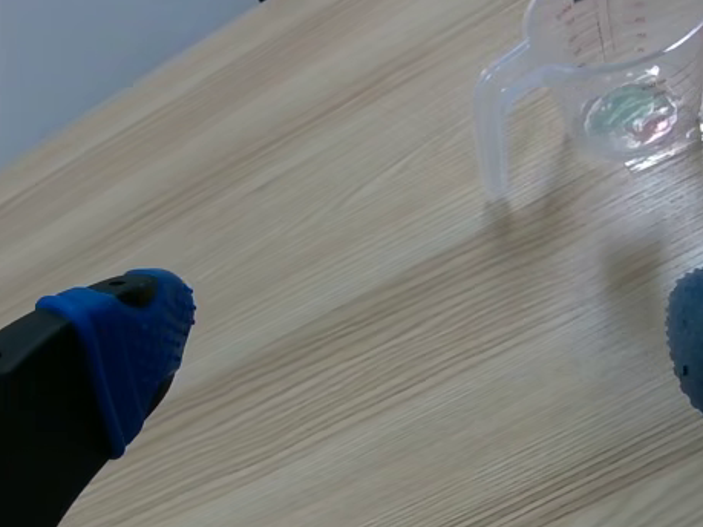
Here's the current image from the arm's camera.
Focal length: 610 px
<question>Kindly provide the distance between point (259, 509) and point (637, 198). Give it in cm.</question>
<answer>26.8 centimetres</answer>
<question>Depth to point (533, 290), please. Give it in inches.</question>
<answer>12.8 inches</answer>
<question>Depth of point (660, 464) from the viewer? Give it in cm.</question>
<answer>25.4 centimetres</answer>
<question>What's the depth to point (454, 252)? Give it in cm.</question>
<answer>35.9 centimetres</answer>
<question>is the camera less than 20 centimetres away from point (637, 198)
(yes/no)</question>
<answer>no</answer>
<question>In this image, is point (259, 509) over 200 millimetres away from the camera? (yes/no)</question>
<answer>yes</answer>
